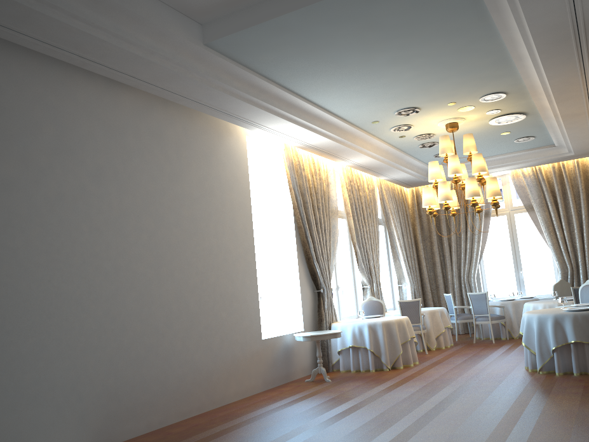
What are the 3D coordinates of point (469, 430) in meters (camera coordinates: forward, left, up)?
(5.41, -1.66, -1.99)

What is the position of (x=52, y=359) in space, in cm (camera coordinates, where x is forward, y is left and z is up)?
(555, 239, -136)

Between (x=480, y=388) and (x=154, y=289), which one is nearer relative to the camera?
(x=154, y=289)

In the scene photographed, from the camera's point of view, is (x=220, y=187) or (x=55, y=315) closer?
(x=55, y=315)

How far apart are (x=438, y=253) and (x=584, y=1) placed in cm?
1015

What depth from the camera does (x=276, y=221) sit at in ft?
34.3

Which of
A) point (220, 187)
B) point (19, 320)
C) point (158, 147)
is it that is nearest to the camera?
point (19, 320)

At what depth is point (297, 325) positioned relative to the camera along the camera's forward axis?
397 inches

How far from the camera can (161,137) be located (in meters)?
7.40

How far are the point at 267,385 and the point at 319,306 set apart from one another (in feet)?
6.93

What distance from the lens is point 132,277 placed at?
6621mm

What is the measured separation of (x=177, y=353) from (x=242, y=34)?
3.95m

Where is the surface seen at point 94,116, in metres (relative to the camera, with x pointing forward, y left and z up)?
(6.44, 2.30, 1.20)

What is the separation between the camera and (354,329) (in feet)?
32.3

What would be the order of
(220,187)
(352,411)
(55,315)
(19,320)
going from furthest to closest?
(220,187) > (352,411) > (55,315) > (19,320)

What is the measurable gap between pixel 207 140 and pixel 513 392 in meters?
5.32

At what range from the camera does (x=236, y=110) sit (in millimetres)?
7953

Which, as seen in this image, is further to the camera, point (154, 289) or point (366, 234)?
point (366, 234)

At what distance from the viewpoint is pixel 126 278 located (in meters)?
6.53

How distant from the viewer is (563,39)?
6553 millimetres

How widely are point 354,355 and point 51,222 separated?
5.86 m

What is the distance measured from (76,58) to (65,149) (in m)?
0.96

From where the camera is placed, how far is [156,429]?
663 centimetres
